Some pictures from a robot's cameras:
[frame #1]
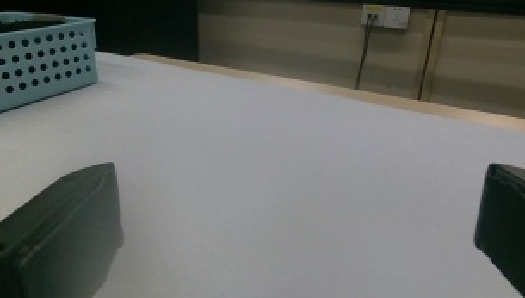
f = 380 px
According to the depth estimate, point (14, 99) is 42.4 cm from the camera.
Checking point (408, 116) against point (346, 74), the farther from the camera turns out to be point (346, 74).
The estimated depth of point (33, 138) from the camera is 35.7 cm.
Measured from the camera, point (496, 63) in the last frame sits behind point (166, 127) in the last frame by 90.9 cm.
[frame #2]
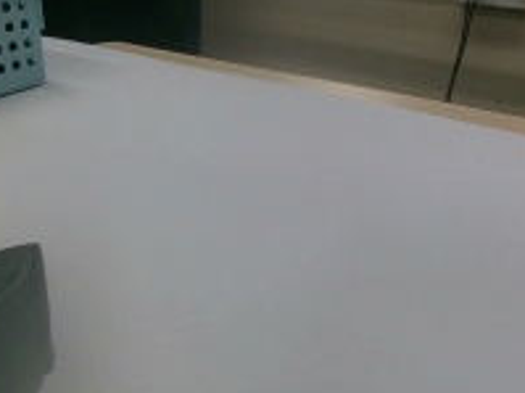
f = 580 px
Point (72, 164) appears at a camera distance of 36.5 cm.
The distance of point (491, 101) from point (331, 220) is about 130.4 cm.
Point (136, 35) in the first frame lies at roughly 121.1 cm from the camera.
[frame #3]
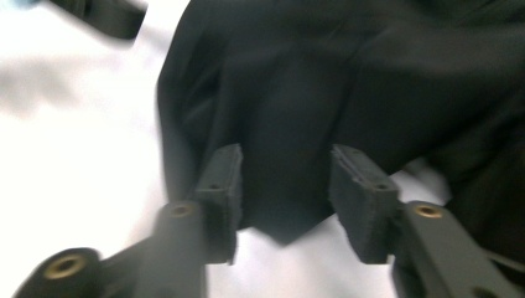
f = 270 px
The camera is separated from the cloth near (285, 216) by 10.4 cm.
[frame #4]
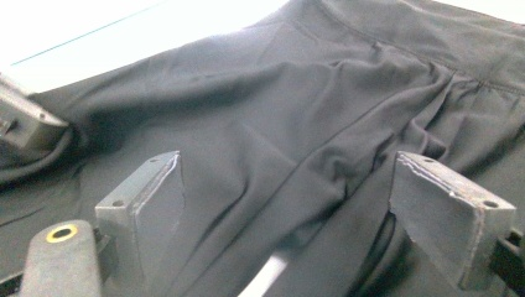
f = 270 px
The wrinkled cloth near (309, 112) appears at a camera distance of 19.8 cm.
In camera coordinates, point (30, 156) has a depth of 15.1 cm.
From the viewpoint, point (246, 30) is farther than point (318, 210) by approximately 11.9 cm.
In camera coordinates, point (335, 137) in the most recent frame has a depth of 18.2 cm.
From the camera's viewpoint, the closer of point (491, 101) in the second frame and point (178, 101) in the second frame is point (178, 101) in the second frame.
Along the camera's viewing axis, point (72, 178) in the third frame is 15.3 cm out.
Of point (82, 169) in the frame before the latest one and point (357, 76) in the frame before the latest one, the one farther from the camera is point (82, 169) in the frame before the latest one.
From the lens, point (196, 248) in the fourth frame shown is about 14.1 cm away.
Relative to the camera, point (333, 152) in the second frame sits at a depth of 39.0 cm.
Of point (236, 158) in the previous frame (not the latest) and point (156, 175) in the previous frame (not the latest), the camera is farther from point (156, 175) in the previous frame (not the latest).
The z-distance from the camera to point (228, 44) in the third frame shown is 16.1 cm.
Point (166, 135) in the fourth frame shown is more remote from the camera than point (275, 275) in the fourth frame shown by 5.7 cm.
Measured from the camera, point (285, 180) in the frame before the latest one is 11.1 cm away.
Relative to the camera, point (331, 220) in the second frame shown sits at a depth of 30.5 cm.
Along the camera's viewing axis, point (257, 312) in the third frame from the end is 23.6 cm out.
